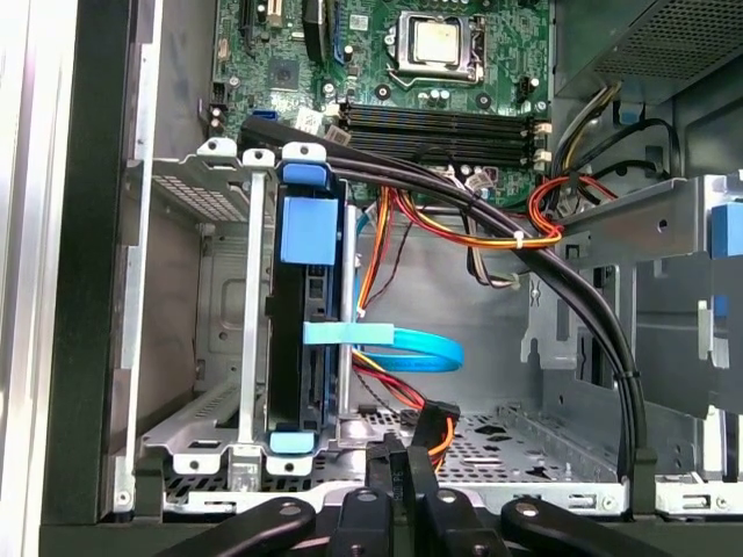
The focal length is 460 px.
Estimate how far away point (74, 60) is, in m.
0.160
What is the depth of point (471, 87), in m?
0.336
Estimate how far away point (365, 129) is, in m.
0.324
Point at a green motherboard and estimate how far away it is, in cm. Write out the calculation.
Position in the image: (267, 74)
Edges: (214, 69), (547, 69)
Apparent size = 547 − 214 = 333 px
Actual size ≈ 24.5 cm
Distance from the camera = focal length × actual size ÷ apparent size = 460 × 24.5 ÷ 333 = 33.8 cm
